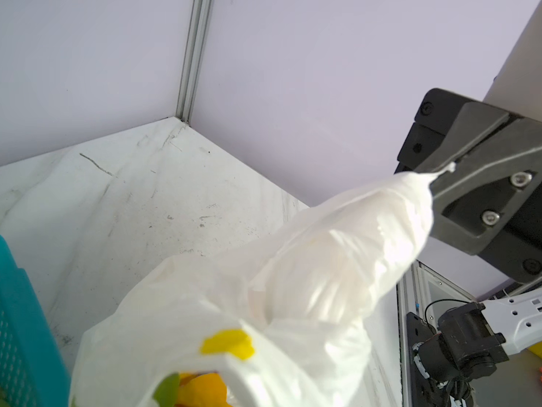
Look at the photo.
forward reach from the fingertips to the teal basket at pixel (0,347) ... 7.7cm.
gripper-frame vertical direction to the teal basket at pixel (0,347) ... Down.
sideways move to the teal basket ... Left by 23.5cm.
